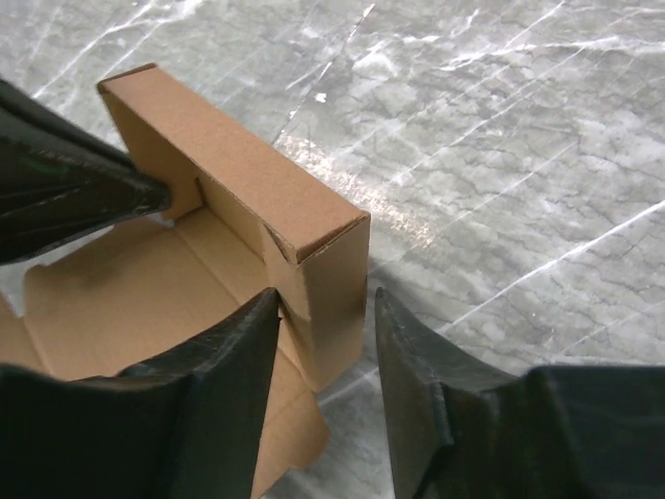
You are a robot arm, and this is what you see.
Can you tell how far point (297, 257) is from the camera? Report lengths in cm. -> 10.7cm
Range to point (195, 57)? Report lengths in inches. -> 10.1in
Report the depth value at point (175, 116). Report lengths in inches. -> 5.8in
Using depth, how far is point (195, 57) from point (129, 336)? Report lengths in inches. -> 6.9in
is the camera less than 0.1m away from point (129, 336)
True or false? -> false
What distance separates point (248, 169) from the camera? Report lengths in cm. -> 12.5cm
